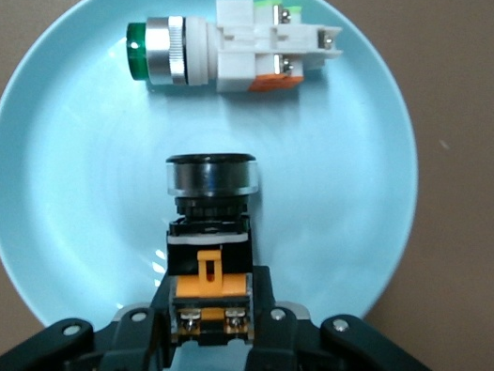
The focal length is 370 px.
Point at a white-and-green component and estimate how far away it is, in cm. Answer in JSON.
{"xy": [233, 46], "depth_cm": 13.6}
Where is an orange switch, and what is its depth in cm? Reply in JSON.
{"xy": [211, 239], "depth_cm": 12.6}
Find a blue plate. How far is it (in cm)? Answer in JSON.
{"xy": [50, 202], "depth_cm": 16.3}
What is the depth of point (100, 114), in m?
0.163
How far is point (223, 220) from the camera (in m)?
0.134
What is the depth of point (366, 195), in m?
0.175
